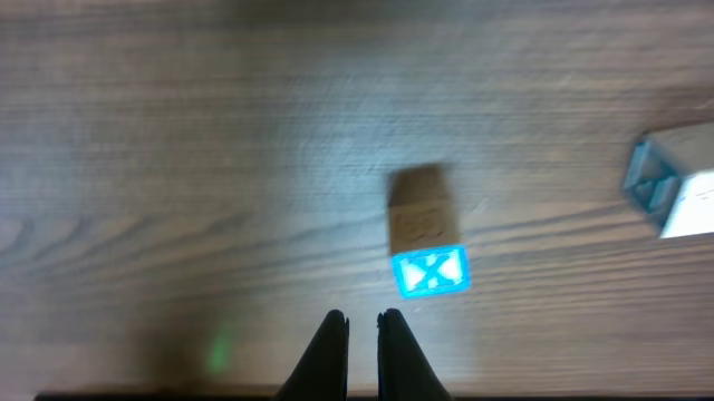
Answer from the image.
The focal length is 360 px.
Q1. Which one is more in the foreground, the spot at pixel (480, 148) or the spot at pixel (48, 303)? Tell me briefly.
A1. The spot at pixel (480, 148) is closest.

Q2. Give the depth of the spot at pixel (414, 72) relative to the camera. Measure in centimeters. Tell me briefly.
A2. It's 13 cm away.

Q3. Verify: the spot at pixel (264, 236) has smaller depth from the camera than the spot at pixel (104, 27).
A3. no

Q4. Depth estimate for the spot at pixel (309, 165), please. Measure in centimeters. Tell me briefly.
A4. The spot at pixel (309, 165) sits about 15 cm away.

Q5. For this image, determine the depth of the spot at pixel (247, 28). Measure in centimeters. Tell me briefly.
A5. The spot at pixel (247, 28) sits about 12 cm away.

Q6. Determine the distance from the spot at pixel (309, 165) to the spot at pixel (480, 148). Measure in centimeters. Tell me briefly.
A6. About 7 cm, straight-line.

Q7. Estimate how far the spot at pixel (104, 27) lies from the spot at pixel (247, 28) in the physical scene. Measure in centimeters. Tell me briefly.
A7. Somewhere around 5 cm.

